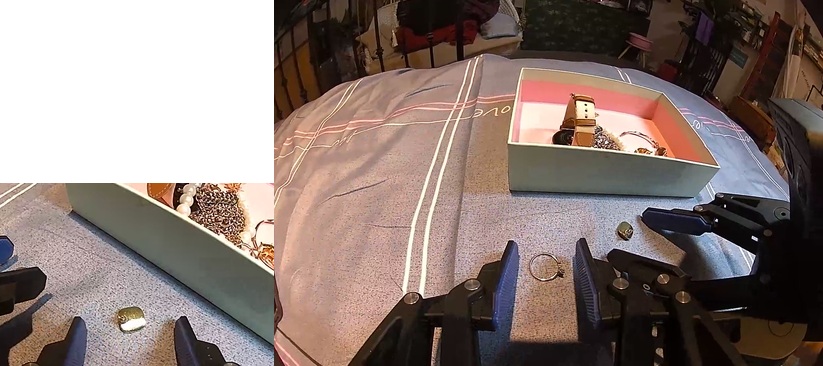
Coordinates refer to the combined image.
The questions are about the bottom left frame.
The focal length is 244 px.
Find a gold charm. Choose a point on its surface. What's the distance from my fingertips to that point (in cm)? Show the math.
Where the fingertips would meet: pixel (130, 327), depth ~ 12.9 cm
Gold charm: pixel (131, 319), depth ~ 12.7 cm
Forward = object depth - fingertip depth = 12.7 - 12.9 = -0.2 cm
Right of the fingertips ~ 0.0 cm
Down from the fingertips ~ -0.5 cm
Straight-line distance = sqrt(forward**2 + right**2 + down**2) = sqrt((-0.2)**2 + 0.0**2 + (-0.5)**2) = 0.5 cm
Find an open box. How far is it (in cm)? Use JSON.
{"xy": [169, 257], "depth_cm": 13.2}
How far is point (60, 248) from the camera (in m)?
0.156
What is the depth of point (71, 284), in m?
0.141
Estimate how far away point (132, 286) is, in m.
0.140
